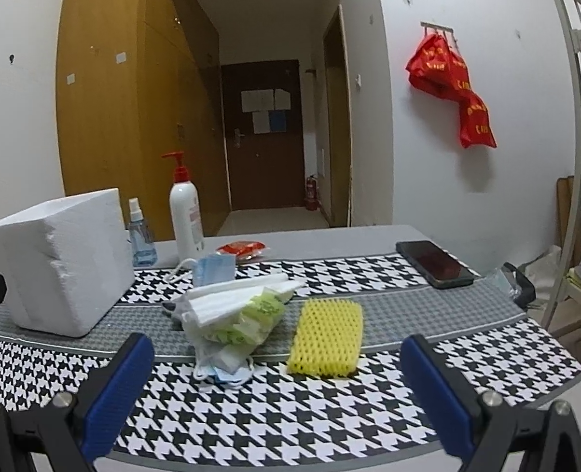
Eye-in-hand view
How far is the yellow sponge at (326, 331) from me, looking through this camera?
292 millimeters
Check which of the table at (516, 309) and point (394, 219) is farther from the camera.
point (394, 219)
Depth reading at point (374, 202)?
1724 millimeters
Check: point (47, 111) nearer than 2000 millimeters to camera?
yes
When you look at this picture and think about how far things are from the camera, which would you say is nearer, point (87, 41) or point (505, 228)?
point (87, 41)
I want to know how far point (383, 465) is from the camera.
154 millimeters
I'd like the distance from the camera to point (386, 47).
1194 millimeters
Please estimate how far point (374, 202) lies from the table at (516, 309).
1461 millimeters
